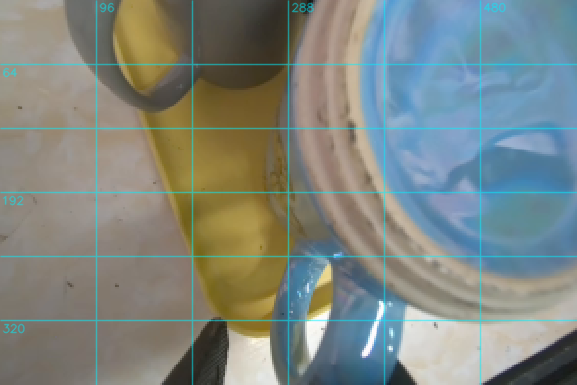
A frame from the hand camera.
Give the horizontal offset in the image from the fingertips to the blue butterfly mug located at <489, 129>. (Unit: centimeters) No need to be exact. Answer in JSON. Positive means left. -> {"left_cm": -4}
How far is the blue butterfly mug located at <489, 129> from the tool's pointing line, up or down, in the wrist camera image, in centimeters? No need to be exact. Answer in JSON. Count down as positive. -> {"down_cm": -7}
